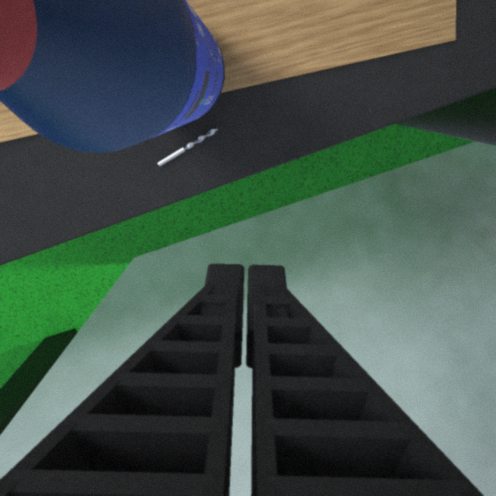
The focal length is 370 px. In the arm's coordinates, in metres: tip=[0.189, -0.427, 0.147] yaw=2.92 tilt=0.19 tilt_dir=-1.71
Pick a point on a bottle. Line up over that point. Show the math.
Bottle: at (106, 69)
Where the gripper would land: (253, 162)
Error right in the picture: about -0.038 m
Error up in the picture: about 0.054 m
Picture right, in the arm's axes = (cos(yaw), sin(yaw)) = (cos(2.92), sin(2.92)) = (-0.976, 0.220)
Picture up, in the arm's axes = (-sin(yaw), cos(yaw)) = (-0.220, -0.976)
Move = error right * picture right + error up * picture up = -0.038 * (-0.976, 0.220) + 0.054 * (-0.220, -0.976) = (0.025, -0.061) m
Goal = tip + move = (0.189, -0.427) + (0.025, -0.061) = (0.214, -0.488) m
Length of the move = sqrt(0.025^2 + (-0.061)^2) = 0.066 m
Lined up before the move (within 0.02 m)? 0.066 >= 0.02, so no
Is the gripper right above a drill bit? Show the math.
Drill bit: at (185, 148)
Where the gripper would land: (253, 162)
Error right in the picture: about -0.052 m
Error up in the picture: about 0.010 m
Picture right, in the arm's axes = (cos(yaw), sin(yaw)) = (cos(2.92), sin(2.92)) = (-0.976, 0.220)
Picture up, in the arm's axes = (-sin(yaw), cos(yaw)) = (-0.220, -0.976)
Move = error right * picture right + error up * picture up = -0.052 * (-0.976, 0.220) + 0.010 * (-0.220, -0.976) = (0.049, -0.021) m
Goal = tip + move = (0.189, -0.427) + (0.049, -0.021) = (0.238, -0.448) m
Length of the move = sqrt(0.049^2 + (-0.021)^2) = 0.053 m
Lined up (within 0.02 m)? 0.053 >= 0.02, so no
